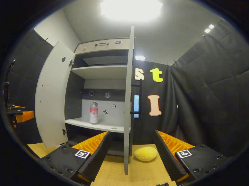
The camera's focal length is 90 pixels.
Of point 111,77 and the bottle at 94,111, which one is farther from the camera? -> Point 111,77
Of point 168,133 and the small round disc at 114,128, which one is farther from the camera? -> Point 168,133
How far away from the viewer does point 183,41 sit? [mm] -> Roughly 1215 mm
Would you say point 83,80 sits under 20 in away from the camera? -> No
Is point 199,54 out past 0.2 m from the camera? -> Yes
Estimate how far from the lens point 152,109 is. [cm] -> Roughly 102.3 cm
